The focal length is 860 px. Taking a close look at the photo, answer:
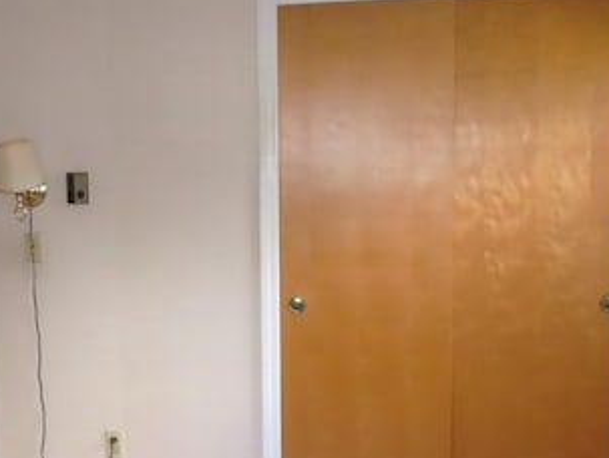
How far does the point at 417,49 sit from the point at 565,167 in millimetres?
651

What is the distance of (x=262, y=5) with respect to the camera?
10.0 feet

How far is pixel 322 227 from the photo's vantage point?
3.11 meters

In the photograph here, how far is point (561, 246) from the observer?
3.09 meters

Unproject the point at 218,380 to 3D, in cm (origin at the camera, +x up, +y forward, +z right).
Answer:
(-57, 317, -32)

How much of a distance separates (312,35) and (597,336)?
4.75 feet

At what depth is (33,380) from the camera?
321 centimetres

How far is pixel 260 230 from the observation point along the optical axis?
310 centimetres

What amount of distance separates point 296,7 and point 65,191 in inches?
42.0

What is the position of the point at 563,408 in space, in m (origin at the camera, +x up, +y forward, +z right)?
(-0.64, 3.13, 0.91)

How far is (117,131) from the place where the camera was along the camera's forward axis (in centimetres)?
312

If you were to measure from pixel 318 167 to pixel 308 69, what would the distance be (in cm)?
35

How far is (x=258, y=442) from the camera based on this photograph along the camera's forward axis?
10.4 ft

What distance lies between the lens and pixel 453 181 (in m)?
3.09

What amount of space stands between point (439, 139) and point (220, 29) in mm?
861

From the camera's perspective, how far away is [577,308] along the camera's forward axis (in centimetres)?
311

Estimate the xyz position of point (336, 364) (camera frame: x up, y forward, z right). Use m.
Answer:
(-0.50, 3.14, 0.11)
